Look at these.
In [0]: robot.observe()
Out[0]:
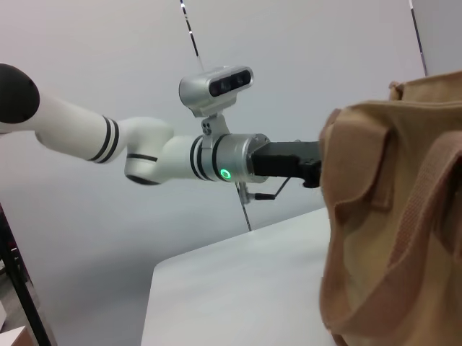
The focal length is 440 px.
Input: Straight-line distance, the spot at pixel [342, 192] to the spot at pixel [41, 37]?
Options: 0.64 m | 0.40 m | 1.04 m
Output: 0.64 m
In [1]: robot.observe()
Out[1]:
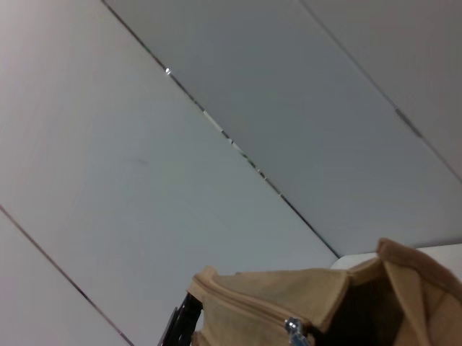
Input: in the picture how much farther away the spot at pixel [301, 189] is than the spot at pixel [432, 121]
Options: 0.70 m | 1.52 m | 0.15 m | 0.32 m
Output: 0.32 m
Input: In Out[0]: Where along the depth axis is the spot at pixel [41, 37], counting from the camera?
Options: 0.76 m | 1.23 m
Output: 0.76 m
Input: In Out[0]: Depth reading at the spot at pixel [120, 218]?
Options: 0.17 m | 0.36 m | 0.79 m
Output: 0.79 m
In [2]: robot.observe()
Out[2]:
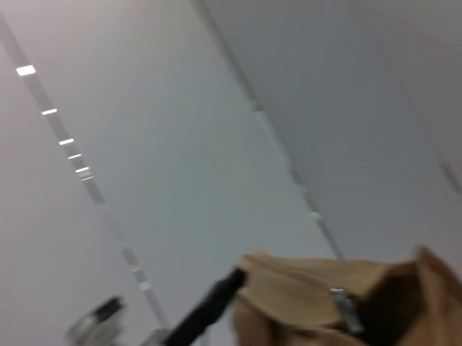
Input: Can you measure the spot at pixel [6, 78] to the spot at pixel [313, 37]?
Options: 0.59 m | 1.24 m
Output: 0.59 m
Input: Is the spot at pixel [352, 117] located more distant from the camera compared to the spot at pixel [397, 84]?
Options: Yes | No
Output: Yes
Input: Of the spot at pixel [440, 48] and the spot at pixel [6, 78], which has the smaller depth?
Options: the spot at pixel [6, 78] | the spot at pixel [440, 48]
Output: the spot at pixel [440, 48]
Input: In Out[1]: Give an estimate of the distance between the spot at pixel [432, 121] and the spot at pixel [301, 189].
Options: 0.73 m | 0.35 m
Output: 0.35 m
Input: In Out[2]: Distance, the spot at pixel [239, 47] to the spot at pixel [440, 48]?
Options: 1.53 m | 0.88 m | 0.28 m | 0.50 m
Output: 0.50 m
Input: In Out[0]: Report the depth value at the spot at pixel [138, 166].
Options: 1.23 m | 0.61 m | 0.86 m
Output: 0.61 m
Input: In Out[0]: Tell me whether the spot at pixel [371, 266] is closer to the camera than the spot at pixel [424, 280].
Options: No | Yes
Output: No
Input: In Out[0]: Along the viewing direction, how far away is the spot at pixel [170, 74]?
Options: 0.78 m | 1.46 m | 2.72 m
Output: 0.78 m
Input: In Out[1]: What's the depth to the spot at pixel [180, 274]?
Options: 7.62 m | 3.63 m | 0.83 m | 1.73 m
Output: 0.83 m
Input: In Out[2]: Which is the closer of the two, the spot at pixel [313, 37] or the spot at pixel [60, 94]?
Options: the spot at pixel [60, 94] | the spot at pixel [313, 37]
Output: the spot at pixel [313, 37]
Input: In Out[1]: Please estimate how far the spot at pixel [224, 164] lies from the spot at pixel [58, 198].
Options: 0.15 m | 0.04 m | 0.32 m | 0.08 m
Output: 0.32 m
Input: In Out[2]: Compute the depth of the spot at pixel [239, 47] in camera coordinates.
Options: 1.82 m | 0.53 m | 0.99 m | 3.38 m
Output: 0.99 m
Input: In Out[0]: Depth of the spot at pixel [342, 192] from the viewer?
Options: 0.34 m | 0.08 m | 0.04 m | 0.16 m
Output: 0.34 m
